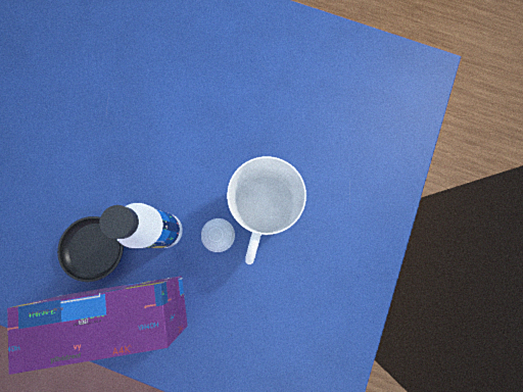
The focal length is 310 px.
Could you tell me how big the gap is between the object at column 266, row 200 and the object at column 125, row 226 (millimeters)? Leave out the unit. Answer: 73
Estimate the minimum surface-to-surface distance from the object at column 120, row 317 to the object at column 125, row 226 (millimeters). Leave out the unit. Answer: 39
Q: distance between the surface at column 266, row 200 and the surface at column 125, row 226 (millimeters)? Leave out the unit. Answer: 196
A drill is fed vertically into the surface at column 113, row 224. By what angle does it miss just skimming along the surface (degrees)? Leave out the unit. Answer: 90
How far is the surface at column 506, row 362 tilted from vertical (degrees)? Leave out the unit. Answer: 0
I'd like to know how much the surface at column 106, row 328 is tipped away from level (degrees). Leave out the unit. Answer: 0
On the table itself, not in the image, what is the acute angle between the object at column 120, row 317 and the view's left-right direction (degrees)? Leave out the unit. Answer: 9
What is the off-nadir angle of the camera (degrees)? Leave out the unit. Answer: 10
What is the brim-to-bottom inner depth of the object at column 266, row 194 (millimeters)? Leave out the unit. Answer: 77
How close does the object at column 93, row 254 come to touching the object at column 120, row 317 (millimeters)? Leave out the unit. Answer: 11
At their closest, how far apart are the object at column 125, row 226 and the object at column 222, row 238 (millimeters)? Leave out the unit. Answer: 30
